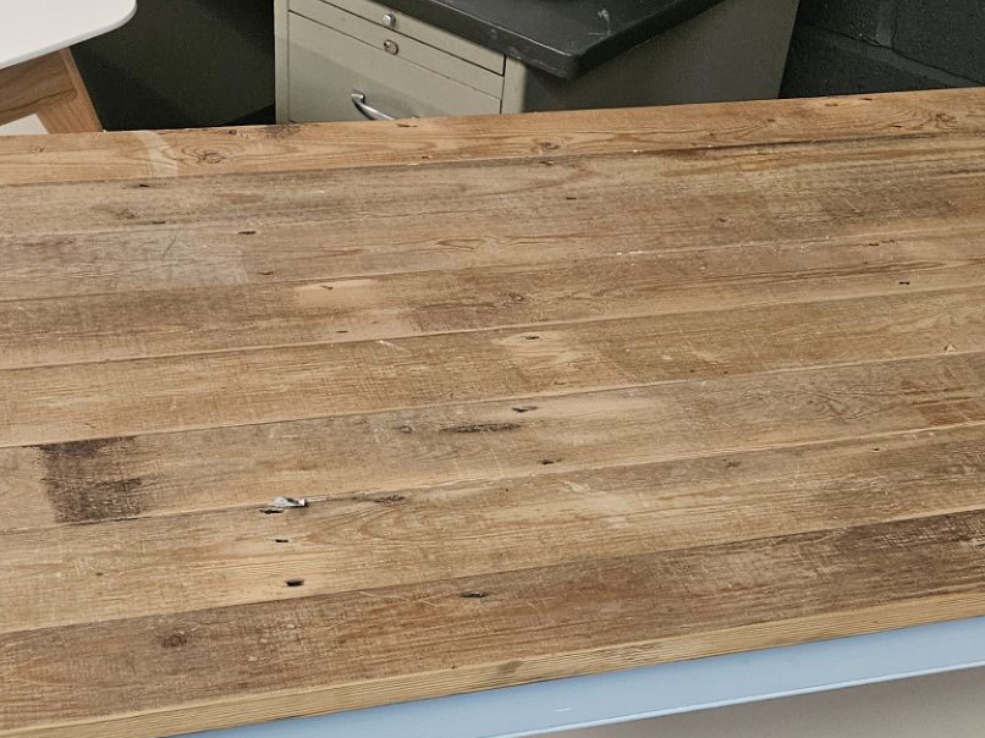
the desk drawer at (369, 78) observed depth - 10.9 ft.
